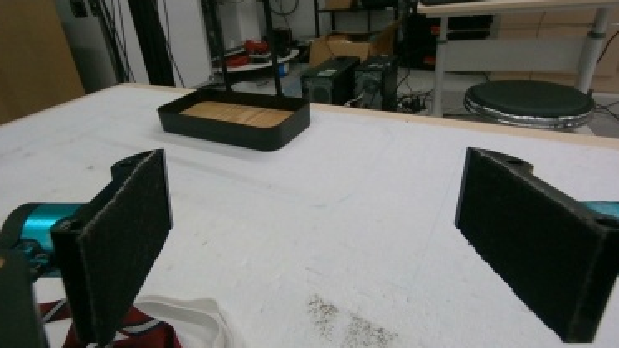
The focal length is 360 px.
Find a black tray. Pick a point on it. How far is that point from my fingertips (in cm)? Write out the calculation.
Where the fingertips would meet: at (303, 174), depth ≈ 11.2 cm
Black tray: at (228, 111), depth ≈ 51.4 cm
Forward = object depth − fingertip depth = 51.4 − 11.2 = 40.2 cm
Right of the fingertips ≈ -7.6 cm
Down from the fingertips ≈ -6.6 cm
Straight-line distance = √(forward² + right² + down²) = √(40.2² + (-7.6)² + (-6.6)²) = 41.4 cm
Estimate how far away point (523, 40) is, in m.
1.65
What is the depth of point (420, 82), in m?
2.67
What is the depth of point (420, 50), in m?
2.83
